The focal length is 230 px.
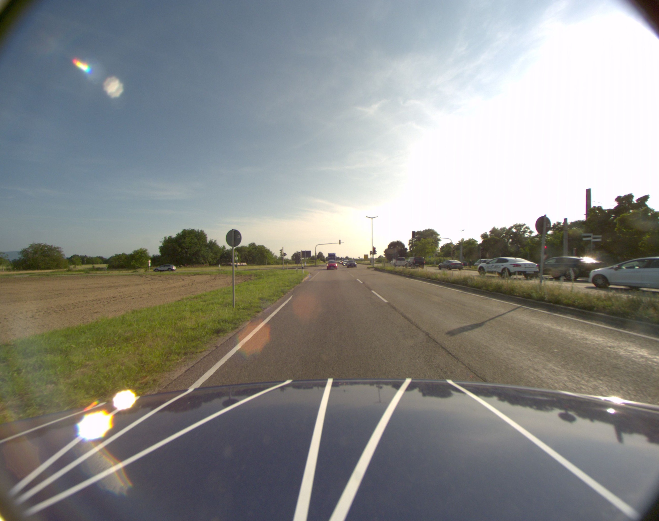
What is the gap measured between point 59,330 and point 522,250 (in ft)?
320

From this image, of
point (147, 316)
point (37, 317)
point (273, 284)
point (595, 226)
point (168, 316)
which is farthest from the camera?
point (595, 226)

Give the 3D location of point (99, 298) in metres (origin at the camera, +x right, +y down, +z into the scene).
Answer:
(-13.92, 2.14, 13.89)

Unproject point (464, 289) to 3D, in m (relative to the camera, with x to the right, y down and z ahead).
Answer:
(5.91, 1.14, 10.21)

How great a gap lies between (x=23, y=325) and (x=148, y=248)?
77.7 meters

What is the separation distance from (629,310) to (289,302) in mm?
9285

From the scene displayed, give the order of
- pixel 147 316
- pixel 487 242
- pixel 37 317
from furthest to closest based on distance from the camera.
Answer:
pixel 487 242 → pixel 37 317 → pixel 147 316

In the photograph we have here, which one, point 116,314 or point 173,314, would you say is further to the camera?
point 116,314

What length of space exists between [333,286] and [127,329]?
32.6 ft

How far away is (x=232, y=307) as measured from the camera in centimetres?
836

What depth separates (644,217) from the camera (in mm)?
16511

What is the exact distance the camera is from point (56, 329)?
784 centimetres

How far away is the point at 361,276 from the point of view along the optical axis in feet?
65.7

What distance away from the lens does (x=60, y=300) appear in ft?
45.5

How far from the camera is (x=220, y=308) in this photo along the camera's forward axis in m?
8.51

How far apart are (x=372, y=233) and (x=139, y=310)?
32414mm

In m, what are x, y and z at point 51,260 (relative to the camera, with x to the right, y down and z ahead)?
(-94.95, -0.75, 78.69)

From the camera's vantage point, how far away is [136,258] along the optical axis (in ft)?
226

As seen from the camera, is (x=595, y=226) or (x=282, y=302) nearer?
(x=282, y=302)

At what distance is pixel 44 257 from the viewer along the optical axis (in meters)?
78.6

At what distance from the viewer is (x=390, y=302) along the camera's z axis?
849cm

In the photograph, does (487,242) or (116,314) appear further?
(487,242)

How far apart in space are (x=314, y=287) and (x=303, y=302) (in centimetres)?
468
